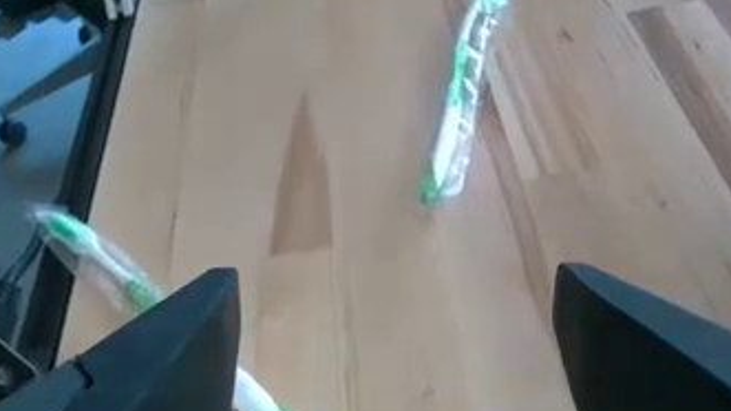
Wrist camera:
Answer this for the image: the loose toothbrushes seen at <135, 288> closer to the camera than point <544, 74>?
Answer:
Yes.
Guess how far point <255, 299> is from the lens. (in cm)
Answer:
32.8
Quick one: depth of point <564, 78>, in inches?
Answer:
15.2
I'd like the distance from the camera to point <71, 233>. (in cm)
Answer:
35.5
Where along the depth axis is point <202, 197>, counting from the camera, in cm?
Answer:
37.7
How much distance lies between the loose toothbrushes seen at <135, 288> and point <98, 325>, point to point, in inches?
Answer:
1.0
